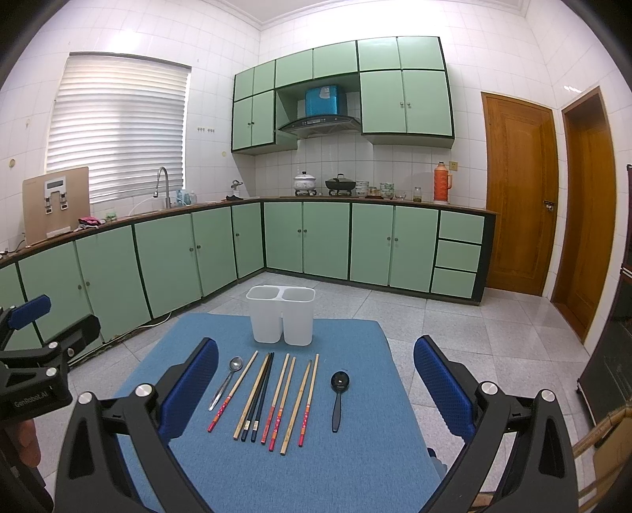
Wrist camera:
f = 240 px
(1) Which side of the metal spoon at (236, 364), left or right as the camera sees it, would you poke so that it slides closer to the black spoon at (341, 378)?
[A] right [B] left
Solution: [B]
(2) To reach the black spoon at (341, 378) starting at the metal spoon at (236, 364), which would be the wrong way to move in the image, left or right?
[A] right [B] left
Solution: [B]
